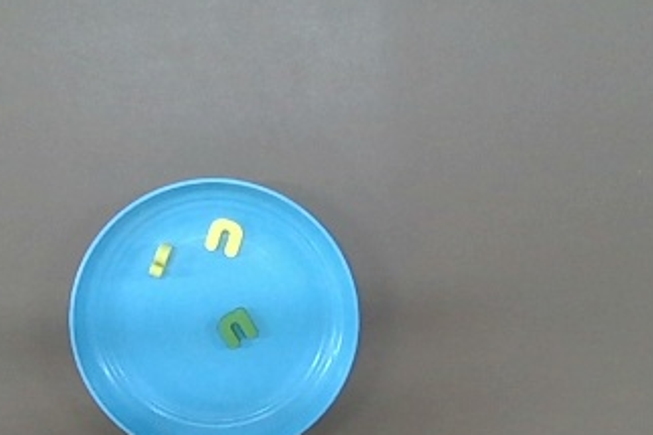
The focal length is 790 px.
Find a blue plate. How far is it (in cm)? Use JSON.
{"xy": [203, 379], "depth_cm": 56.0}
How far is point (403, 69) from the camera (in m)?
0.53
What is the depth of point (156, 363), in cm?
55.8
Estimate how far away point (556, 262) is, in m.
0.55
